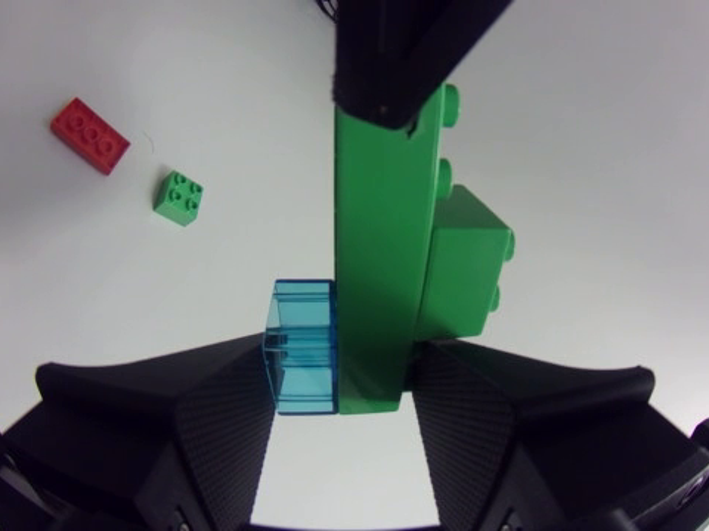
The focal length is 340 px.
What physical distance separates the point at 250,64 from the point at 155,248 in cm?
30.2

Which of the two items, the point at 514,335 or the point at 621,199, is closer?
the point at 621,199

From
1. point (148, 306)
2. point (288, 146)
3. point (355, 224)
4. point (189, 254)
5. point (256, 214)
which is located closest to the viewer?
point (355, 224)

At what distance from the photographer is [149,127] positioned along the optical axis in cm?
23.2

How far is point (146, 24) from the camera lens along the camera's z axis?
0.232m

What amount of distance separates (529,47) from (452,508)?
0.777 meters

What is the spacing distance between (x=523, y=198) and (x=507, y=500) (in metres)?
0.647

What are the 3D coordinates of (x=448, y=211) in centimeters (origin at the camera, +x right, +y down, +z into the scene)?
(2.9, -1.6, 10.0)

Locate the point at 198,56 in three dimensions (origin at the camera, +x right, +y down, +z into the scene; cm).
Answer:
(-17.6, -23.3, 29.5)

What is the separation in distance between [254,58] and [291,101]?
8.7cm

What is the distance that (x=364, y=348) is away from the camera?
109 mm

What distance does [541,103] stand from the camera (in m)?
0.545

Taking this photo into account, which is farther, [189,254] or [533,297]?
[533,297]

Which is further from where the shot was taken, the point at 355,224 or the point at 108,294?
the point at 108,294

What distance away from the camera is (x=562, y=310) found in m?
0.575

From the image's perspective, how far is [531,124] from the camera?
0.563m

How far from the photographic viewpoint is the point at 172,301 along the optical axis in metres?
0.223

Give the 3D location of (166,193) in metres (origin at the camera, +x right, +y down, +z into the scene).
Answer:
(-0.141, -0.052, 0.220)

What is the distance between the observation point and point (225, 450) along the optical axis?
0.072 meters

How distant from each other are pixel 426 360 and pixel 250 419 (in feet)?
0.200

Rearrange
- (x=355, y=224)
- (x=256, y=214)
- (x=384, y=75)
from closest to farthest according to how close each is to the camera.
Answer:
1. (x=384, y=75)
2. (x=355, y=224)
3. (x=256, y=214)

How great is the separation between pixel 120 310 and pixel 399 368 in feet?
0.607

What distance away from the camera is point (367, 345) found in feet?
0.357
